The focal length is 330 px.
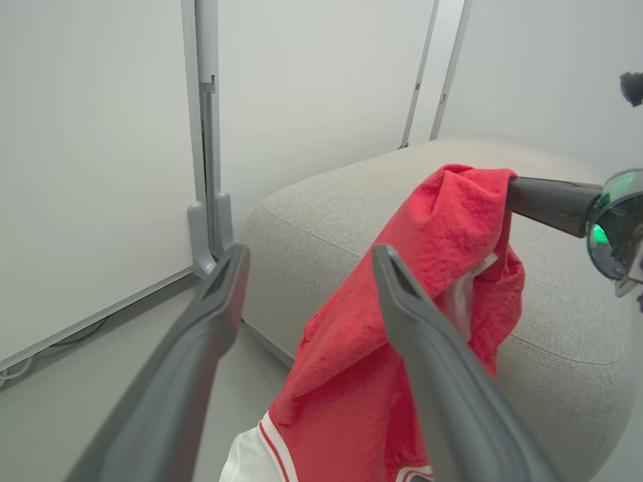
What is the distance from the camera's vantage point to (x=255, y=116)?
76.4cm

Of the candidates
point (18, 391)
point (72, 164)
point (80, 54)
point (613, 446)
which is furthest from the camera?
point (18, 391)

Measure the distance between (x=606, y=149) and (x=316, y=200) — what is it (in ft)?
3.582

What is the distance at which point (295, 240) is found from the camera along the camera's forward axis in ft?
1.561

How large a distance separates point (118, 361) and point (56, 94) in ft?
1.590

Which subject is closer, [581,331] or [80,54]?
[581,331]

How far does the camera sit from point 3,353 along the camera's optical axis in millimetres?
518

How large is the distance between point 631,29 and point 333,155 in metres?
0.954

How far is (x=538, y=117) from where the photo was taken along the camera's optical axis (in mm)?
1126

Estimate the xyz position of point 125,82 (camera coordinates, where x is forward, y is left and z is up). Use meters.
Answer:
(0.516, 0.319, 0.259)

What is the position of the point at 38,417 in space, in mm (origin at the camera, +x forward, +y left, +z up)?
(526, 469, -294)

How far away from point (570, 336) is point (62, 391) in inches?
30.30

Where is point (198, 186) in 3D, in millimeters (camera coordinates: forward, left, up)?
(715, 270, 120)

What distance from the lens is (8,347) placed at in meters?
0.521

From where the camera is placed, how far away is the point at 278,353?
1.962 ft

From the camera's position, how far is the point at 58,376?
593 millimetres

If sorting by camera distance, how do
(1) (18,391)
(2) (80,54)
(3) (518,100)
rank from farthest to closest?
(3) (518,100) → (1) (18,391) → (2) (80,54)

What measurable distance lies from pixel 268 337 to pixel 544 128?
3.868ft

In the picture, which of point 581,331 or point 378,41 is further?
point 378,41

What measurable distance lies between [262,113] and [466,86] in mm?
908

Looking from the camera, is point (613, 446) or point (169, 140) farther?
point (169, 140)

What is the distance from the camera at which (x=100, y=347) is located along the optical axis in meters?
0.662

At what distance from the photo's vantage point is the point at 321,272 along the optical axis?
444 millimetres
